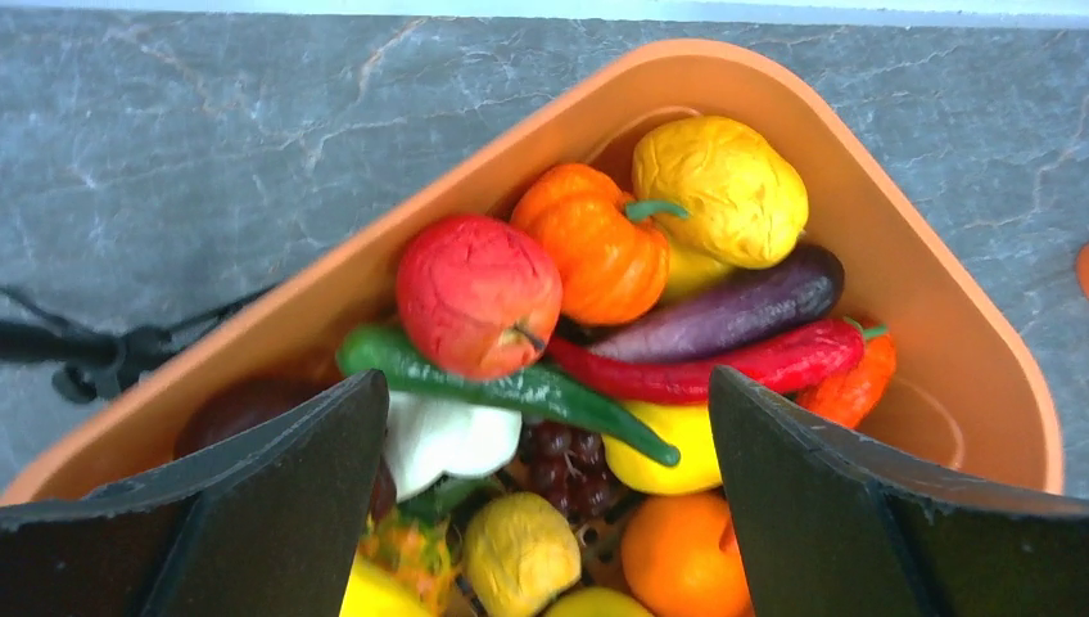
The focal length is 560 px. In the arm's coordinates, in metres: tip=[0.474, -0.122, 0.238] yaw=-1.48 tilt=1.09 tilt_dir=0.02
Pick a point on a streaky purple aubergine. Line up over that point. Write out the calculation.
Streaky purple aubergine: at (769, 301)
Spot straight below the gripper: (514, 399)
Gap right in the picture ≈ 0.123 m
Gap up in the picture ≈ 0.046 m
Picture right, in the arm's axes = (cos(yaw), sin(yaw)) = (cos(-1.48), sin(-1.48)) = (0.091, -0.996)
Picture up, in the arm's axes = (-sin(yaw), cos(yaw)) = (0.996, 0.091)
Move = gap right × picture right + gap up × picture up = 0.123 × (0.091, -0.996) + 0.046 × (0.996, 0.091) = (0.057, -0.118) m
New position = tip + move = (0.474, -0.122) + (0.057, -0.118) = (0.531, -0.240) m
Length of the move = √(0.057² + (-0.118)²) = 0.131 m
Already lined up (within 0.02 m)? 0.131 ≥ 0.02, so no
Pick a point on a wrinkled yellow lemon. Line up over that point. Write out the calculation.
Wrinkled yellow lemon: at (709, 166)
Spot straight below the gripper: (514, 399)
Gap right in the picture ≈ 0.085 m
Gap up in the picture ≈ 0.103 m
Picture right, in the arm's axes = (cos(yaw), sin(yaw)) = (cos(-1.48), sin(-1.48)) = (0.091, -0.996)
Picture up, in the arm's axes = (-sin(yaw), cos(yaw)) = (0.996, 0.091)
Move = gap right × picture right + gap up × picture up = 0.085 × (0.091, -0.996) + 0.103 × (0.996, 0.091) = (0.110, -0.075) m
New position = tip + move = (0.474, -0.122) + (0.110, -0.075) = (0.584, -0.197) m
Length of the move = √(0.110² + (-0.075)²) = 0.133 m
Already lined up (within 0.02 m)? 0.133 ≥ 0.02, so no
